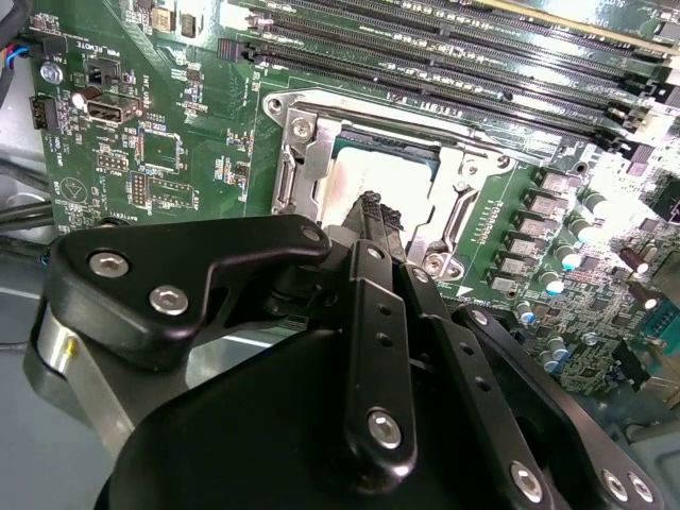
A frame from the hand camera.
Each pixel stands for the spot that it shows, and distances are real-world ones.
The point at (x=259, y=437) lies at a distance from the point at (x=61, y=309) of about 40 millimetres.
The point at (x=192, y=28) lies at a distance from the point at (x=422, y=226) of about 117 millimetres.
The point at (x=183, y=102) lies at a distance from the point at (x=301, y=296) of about 105 millimetres.
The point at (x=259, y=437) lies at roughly 61 millimetres from the camera.
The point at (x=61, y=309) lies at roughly 70 millimetres from the camera.
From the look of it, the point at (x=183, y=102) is 166 millimetres from the camera.
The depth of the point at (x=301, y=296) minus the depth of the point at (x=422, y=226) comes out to -72 millimetres.
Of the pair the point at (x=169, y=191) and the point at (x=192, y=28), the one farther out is the point at (x=169, y=191).
